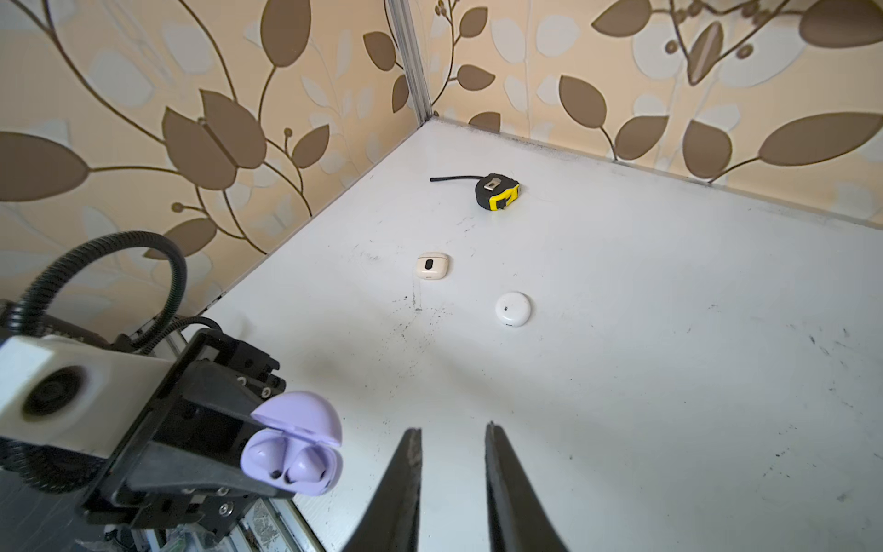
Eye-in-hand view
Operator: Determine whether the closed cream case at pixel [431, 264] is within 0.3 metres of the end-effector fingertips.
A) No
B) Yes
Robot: A)
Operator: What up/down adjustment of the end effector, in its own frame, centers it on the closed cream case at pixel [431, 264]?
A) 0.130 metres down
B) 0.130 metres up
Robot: A)
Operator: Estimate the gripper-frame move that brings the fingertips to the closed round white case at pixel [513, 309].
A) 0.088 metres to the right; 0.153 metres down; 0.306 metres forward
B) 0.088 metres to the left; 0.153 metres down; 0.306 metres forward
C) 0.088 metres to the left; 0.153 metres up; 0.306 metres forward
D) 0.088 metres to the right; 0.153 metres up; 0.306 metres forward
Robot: A)
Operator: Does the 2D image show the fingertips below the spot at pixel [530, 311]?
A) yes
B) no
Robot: A)
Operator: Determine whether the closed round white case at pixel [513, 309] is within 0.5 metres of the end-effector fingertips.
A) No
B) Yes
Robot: B)
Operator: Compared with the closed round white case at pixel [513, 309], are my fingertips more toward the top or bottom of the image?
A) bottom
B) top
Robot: A)
